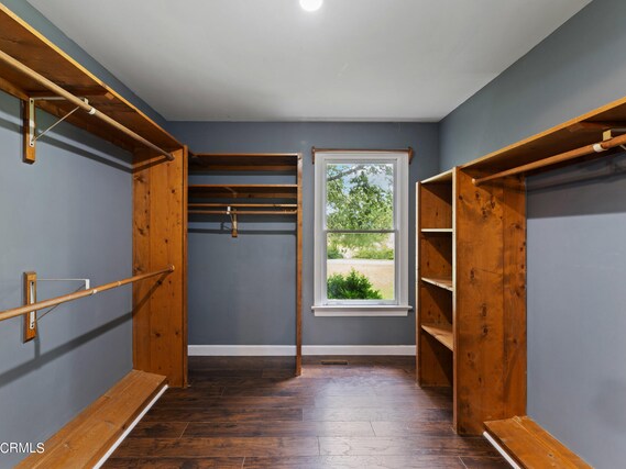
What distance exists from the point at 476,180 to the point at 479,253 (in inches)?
18.0

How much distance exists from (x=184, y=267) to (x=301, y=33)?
1889mm

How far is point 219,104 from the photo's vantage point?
2.83m

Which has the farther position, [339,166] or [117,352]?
[339,166]

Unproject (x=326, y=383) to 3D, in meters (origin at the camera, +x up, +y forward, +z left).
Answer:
(-1.25, 2.70, -0.10)

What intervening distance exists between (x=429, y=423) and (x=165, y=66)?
301 cm

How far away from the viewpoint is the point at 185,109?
9.58ft

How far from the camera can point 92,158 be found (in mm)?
2027

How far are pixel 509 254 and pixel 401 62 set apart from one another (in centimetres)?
144

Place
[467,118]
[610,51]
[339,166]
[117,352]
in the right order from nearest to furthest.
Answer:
[610,51]
[117,352]
[467,118]
[339,166]

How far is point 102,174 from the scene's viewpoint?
2136 millimetres

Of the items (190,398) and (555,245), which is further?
(190,398)

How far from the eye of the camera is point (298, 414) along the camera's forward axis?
88.0 inches

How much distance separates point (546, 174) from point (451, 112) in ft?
4.65

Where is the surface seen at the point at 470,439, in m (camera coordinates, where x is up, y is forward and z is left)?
(-1.27, 2.03, -0.96)

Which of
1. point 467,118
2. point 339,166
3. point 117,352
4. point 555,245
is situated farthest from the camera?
point 339,166

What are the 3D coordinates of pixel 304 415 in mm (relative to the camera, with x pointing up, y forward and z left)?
(-1254, 2224, 65)

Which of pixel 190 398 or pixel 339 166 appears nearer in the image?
pixel 190 398

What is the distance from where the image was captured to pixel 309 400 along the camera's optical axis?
242 cm

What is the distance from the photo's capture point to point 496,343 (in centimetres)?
209

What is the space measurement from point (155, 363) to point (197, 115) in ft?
7.46

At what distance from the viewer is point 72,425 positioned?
1786 mm

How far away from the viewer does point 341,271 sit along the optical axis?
11.1 ft
